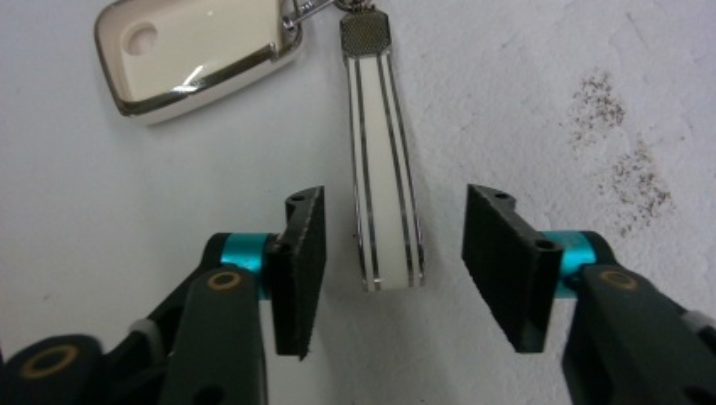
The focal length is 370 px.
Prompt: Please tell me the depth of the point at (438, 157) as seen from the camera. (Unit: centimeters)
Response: about 11.8 centimeters

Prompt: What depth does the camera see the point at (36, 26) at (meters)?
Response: about 0.136 meters

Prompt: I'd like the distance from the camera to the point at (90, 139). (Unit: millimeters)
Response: about 128 millimeters

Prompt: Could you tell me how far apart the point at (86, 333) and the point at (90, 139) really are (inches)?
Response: about 2.6 inches

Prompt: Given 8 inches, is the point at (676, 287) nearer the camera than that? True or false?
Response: true

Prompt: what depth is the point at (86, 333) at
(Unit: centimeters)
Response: about 11.7 centimeters

